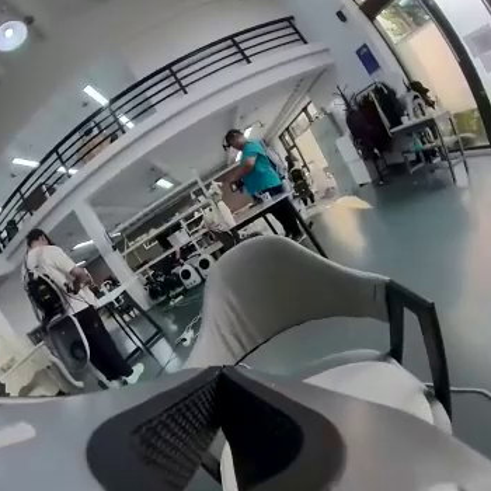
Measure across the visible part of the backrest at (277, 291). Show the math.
Physical size ≈ 25.6 cm
Edge pixels: (262, 237), (288, 327)
Size in pixels = sqrt((288 - 262)^2 + (327 - 237)^2) = 94 px
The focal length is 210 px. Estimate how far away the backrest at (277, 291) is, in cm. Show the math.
Depth = focal length * physical size / size in pixels = 210 * 25.6 / 94 = 57.2 cm
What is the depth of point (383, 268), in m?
1.314
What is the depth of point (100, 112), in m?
2.940
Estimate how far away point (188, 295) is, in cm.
327.2
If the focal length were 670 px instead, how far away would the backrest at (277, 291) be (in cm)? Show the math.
Depth = focal length * physical size / size in pixels = 670 * 25.6 / 94 = 182.5 cm
